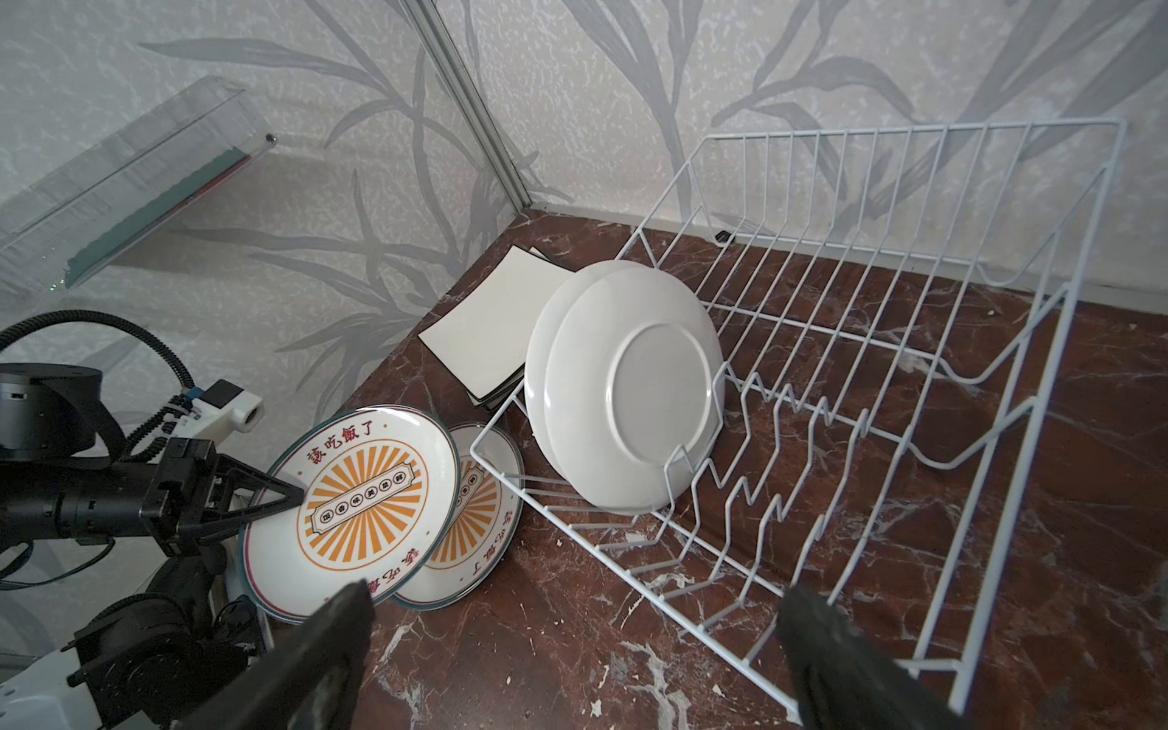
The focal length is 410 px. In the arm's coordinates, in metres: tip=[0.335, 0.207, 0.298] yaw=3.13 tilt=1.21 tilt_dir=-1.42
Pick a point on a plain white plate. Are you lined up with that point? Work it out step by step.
Plain white plate: at (634, 361)
Where the gripper would land if it went straight down: (720, 697)
Gap right in the picture ~ -0.003 m
Gap up in the picture ~ 0.191 m
Picture right, in the arm's axes = (cos(yaw), sin(yaw)) = (cos(3.13), sin(3.13)) = (-1.000, 0.012)
Picture up, in the arm's axes = (-sin(yaw), cos(yaw)) = (-0.012, -1.000)
Move = gap right * picture right + gap up * picture up = -0.003 * (-1.000, 0.012) + 0.191 * (-0.012, -1.000) = (0.001, -0.191) m
Goal = tip + move = (0.335, 0.207) + (0.001, -0.191) = (0.336, 0.016) m
Distance to move = sqrt(0.001**2 + (-0.191)**2) = 0.191 m
Lined up (within 0.02 m)? 0.191 >= 0.02, so no
